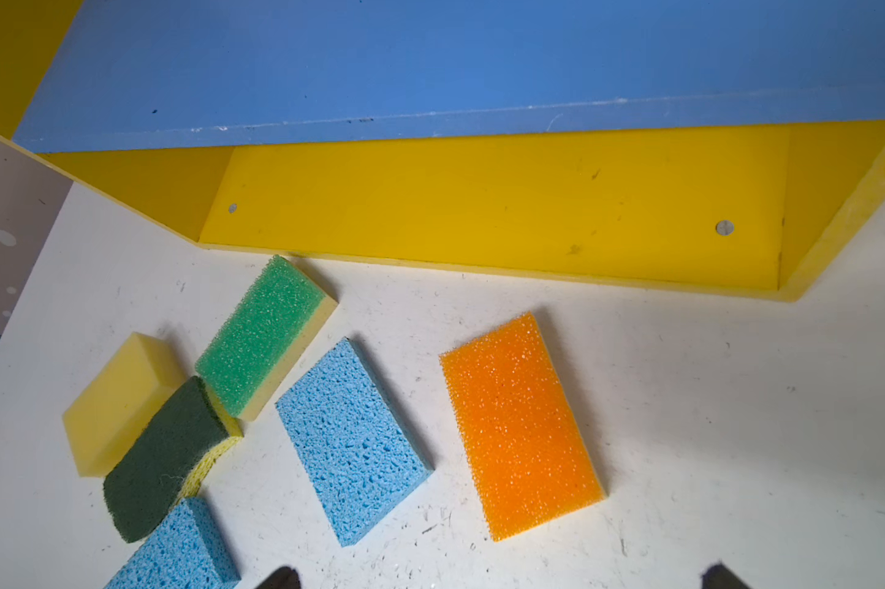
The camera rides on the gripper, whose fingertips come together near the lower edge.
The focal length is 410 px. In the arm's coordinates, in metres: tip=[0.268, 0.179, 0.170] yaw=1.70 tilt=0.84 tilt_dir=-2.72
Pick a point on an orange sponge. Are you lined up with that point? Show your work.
Orange sponge: at (520, 425)
Going straight down, the gripper lands at: (584, 533)
Offset right in the picture ≈ -0.032 m
Offset up in the picture ≈ 0.058 m
Picture right, in the arm's axes = (cos(yaw), sin(yaw)) = (cos(1.70), sin(1.70)) = (-0.129, 0.992)
Picture up, in the arm's axes = (-sin(yaw), cos(yaw)) = (-0.992, -0.129)
Move = offset right * picture right + offset up * picture up = -0.032 * (-0.129, 0.992) + 0.058 * (-0.992, -0.129) = (-0.053, -0.039) m
Goal = tip + move = (0.268, 0.179) + (-0.053, -0.039) = (0.215, 0.140) m
Length of the move = sqrt((-0.053)^2 + (-0.039)^2) = 0.066 m
Lined up (within 0.02 m)? 0.066 >= 0.02, so no
